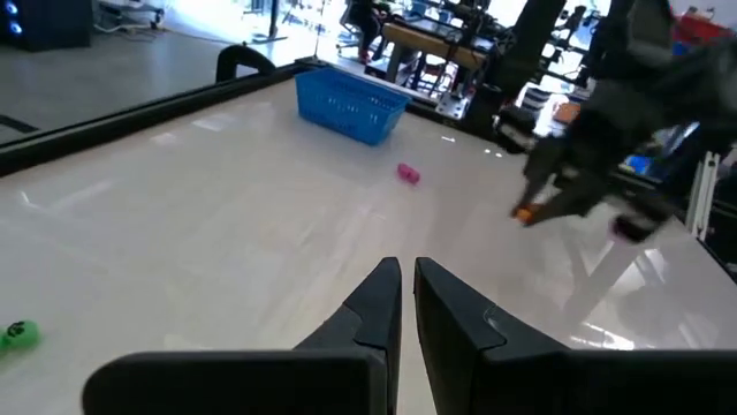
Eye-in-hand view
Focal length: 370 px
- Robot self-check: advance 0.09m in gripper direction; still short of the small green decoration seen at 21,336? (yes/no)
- No.
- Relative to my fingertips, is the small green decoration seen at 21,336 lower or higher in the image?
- Lower.
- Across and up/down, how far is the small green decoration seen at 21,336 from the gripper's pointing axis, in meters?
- 0.197m left, 0.075m down.
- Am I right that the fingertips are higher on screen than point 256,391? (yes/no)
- Yes.
